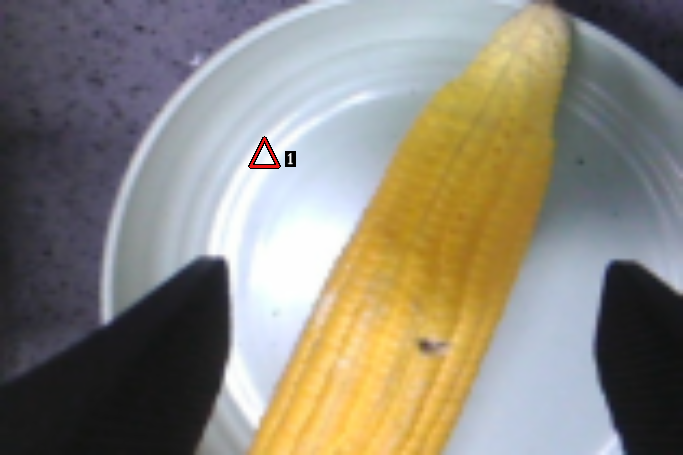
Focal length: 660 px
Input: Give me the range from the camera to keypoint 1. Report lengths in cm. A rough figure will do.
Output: About 21 centimetres.
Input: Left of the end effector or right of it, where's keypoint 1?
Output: Left.
